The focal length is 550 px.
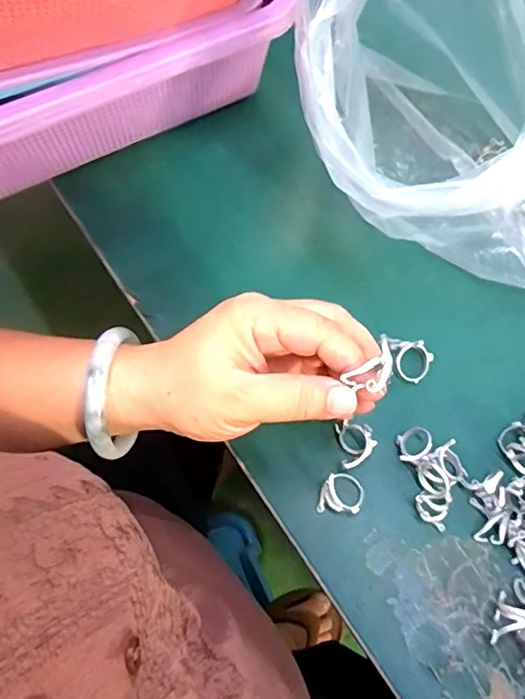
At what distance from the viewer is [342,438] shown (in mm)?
343

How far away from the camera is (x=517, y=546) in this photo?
0.305m

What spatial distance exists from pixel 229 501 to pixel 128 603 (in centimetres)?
86.5

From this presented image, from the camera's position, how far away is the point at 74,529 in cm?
22.4

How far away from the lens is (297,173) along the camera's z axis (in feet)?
1.378

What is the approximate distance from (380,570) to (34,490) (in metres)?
0.199

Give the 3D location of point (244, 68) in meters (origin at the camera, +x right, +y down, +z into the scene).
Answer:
(-0.010, -0.204, 0.403)

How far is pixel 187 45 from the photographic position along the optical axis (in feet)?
1.167

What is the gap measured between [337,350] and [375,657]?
0.186 m

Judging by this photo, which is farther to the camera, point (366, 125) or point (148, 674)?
point (366, 125)

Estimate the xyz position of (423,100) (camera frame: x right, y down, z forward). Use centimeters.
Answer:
(13.8, -21.0, 45.1)

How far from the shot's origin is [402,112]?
1.479 ft

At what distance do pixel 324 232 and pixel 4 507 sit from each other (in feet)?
0.913

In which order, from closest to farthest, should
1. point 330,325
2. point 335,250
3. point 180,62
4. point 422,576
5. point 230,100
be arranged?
1. point 330,325
2. point 422,576
3. point 180,62
4. point 335,250
5. point 230,100

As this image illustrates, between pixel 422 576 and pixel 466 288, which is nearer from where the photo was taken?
pixel 422 576

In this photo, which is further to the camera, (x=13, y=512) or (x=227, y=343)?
(x=227, y=343)

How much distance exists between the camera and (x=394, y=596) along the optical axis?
1.022 ft

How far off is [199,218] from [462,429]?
0.241m

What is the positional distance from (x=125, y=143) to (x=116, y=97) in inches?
2.81

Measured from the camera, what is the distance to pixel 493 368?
36.4 cm

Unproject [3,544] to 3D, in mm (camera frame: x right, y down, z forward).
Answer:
(-91, 70, 205)

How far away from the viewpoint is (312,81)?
0.971 feet

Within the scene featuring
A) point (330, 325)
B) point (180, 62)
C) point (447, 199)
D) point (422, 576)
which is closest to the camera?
point (330, 325)
